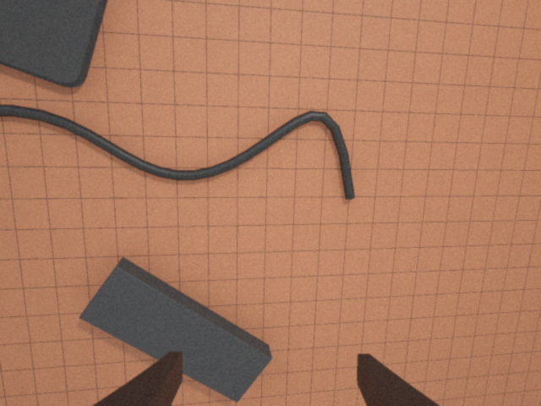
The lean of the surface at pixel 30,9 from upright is 90 degrees.
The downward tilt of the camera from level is 74 degrees.
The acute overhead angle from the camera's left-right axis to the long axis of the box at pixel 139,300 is 38 degrees.
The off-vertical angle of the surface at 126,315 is 90 degrees.
